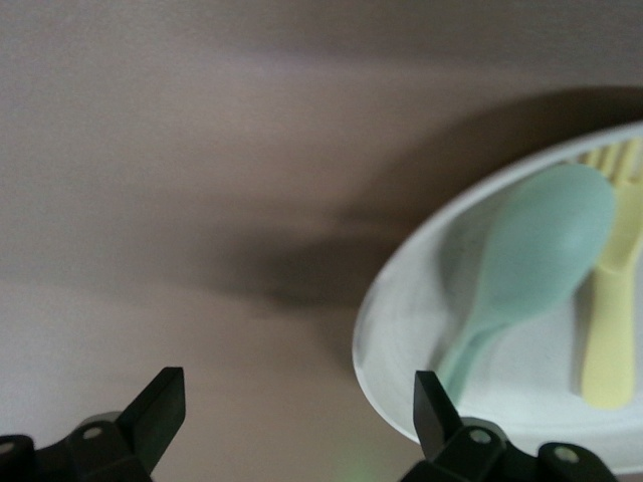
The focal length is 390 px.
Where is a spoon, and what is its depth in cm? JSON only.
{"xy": [550, 228], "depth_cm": 12.6}
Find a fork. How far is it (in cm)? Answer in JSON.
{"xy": [608, 364], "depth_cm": 18.1}
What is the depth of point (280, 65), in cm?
12.3
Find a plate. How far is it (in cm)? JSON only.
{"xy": [523, 384], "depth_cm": 20.7}
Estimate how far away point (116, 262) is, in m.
0.18
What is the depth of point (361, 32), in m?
0.12
